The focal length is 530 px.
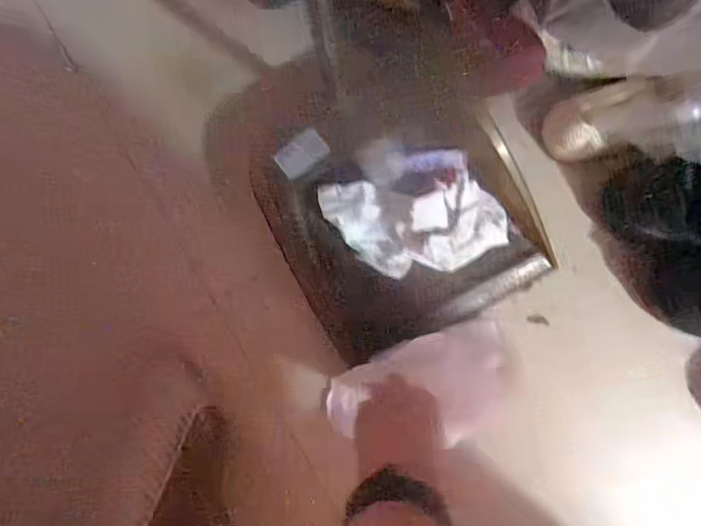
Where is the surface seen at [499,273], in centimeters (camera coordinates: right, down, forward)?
(16.1, 1.1, 57.7)

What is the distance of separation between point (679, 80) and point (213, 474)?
1.906 feet

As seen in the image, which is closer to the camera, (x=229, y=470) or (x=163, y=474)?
(x=163, y=474)

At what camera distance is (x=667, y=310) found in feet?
1.884

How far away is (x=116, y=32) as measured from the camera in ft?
2.323

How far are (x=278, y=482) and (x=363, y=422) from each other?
14.0cm

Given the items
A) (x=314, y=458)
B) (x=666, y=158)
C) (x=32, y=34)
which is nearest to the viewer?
(x=666, y=158)

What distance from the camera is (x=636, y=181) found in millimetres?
555

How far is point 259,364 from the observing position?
0.589 meters

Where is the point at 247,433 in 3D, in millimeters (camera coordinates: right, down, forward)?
(-110, 181, 567)

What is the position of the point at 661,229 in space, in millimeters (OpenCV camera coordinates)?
(323, -35, 554)

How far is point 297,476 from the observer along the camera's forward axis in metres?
0.571

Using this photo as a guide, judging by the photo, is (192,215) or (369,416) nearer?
(369,416)

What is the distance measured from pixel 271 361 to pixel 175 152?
0.286 meters

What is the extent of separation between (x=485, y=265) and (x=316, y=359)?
0.215 metres

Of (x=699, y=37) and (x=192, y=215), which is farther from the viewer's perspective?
(x=192, y=215)

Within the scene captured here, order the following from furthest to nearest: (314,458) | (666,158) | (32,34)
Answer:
(32,34)
(314,458)
(666,158)

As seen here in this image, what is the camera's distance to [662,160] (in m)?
0.529

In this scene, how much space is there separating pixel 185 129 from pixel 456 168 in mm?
357

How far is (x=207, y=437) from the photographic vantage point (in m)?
0.542

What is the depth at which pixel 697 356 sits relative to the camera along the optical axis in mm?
568

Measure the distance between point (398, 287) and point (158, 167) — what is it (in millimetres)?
324

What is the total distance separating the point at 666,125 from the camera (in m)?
0.513
